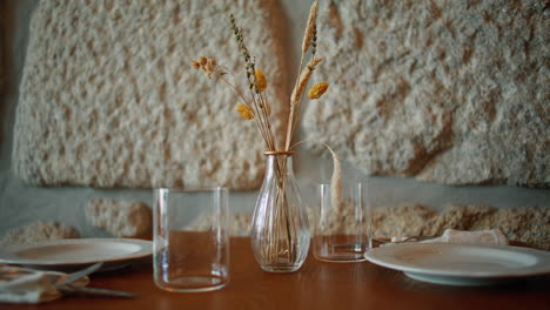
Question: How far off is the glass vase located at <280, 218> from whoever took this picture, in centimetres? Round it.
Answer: The camera is 84 centimetres from the glass vase located at <280, 218>.

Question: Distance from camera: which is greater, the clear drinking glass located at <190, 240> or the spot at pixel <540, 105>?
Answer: The spot at pixel <540, 105> is further away.

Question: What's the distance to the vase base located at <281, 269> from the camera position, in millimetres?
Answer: I'd say 834 millimetres.

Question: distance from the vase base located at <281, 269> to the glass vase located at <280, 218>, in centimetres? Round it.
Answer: Close to 6 centimetres.

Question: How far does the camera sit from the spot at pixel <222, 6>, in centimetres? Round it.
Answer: Looks like 123 centimetres.

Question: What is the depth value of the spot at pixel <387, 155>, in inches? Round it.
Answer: 45 inches from the camera.

